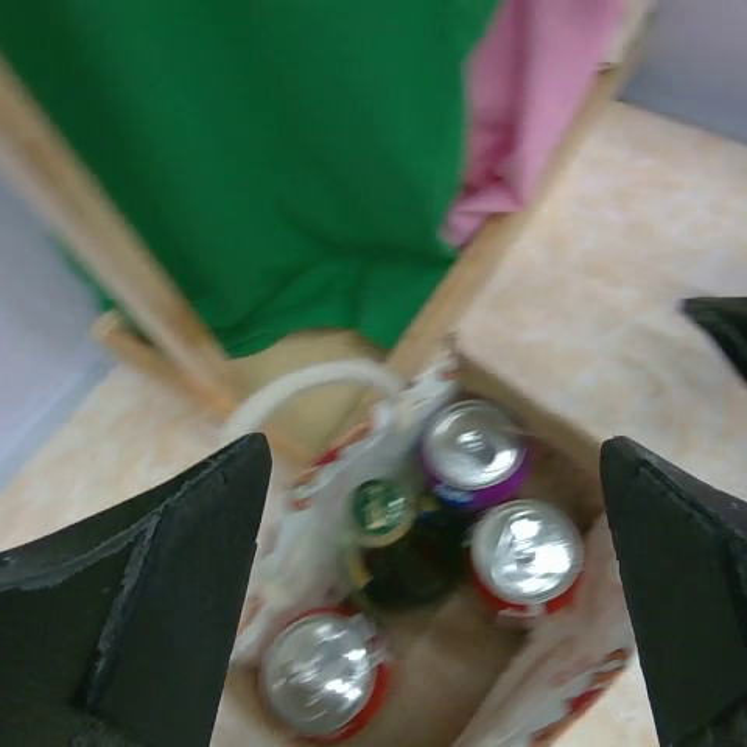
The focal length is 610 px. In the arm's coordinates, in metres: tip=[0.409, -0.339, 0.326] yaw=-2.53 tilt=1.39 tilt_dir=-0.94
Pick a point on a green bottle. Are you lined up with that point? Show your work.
Green bottle: pixel (380, 511)
Going straight down, the gripper lands at: (477, 596)
Error right in the picture ≈ -0.037 m
Error up in the picture ≈ 0.021 m
Picture right, in the arm's axes = (cos(yaw), sin(yaw)) = (cos(-2.53), sin(-2.53)) = (-0.819, -0.574)
Picture up, in the arm's axes = (-sin(yaw), cos(yaw)) = (0.574, -0.819)
Move = error right × picture right + error up × picture up = -0.037 × (-0.819, -0.574) + 0.021 × (0.574, -0.819) = (0.042, 0.004) m
New position = tip + move = (0.409, -0.339) + (0.042, 0.004) = (0.451, -0.335) m
Distance to move = √(0.042² + 0.004²) = 0.042 m
Lined up (within 0.02 m)? 0.042 ≥ 0.02, so no
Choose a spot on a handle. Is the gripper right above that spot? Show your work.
Handle: pixel (307, 382)
Going straight down, the gripper lands at: (477, 596)
Error right in the picture ≈ -0.054 m
Error up in the picture ≈ 0.051 m
Picture right, in the arm's axes = (cos(yaw), sin(yaw)) = (cos(-2.53), sin(-2.53)) = (-0.819, -0.574)
Picture up, in the arm's axes = (-sin(yaw), cos(yaw)) = (0.574, -0.819)
Move = error right × picture right + error up × picture up = -0.054 × (-0.819, -0.574) + 0.051 × (0.574, -0.819) = (0.073, -0.011) m
New position = tip + move = (0.409, -0.339) + (0.073, -0.011) = (0.482, -0.350) m
Distance to move = √(0.073² + (-0.011)²) = 0.074 m
Lined up (within 0.02 m)? 0.074 ≥ 0.02, so no
